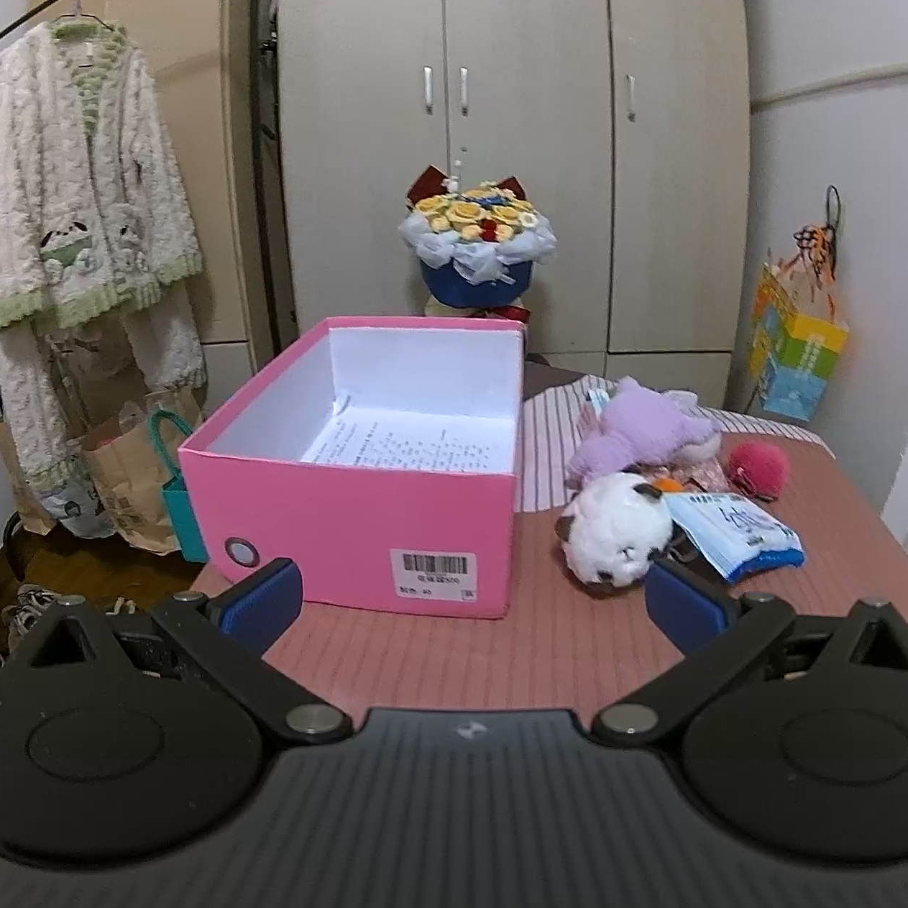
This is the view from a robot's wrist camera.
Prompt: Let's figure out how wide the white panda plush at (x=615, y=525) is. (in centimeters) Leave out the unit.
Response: 7.2

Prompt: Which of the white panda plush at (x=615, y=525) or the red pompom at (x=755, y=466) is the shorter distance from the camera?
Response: white panda plush

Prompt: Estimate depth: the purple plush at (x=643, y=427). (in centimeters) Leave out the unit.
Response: 41.4

